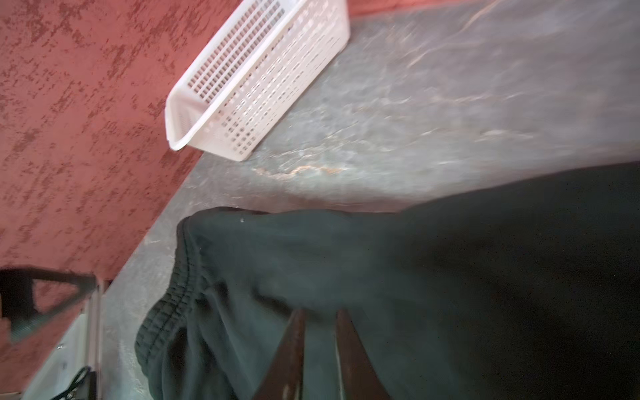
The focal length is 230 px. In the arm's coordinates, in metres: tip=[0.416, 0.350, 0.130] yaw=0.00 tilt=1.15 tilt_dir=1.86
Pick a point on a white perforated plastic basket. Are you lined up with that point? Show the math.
White perforated plastic basket: at (276, 42)
Spot straight below the gripper: (391, 337)
Error right in the picture ≈ -0.056 m
Error up in the picture ≈ 0.303 m
Picture right, in the arm's axes = (cos(yaw), sin(yaw)) = (cos(0.00), sin(0.00)) = (1.000, 0.000)
Picture up, in the arm's axes = (-sin(yaw), cos(yaw)) = (0.000, 1.000)
Move = error right · picture right + error up · picture up = -0.056 · (1.000, 0.000) + 0.303 · (0.000, 1.000) = (-0.056, 0.303) m
Goal = tip + move = (0.416, 0.350) + (-0.056, 0.303) = (0.360, 0.653) m
Distance to move = √((-0.056)² + 0.303²) = 0.308 m
Lined up (within 0.02 m)? 0.308 ≥ 0.02, so no
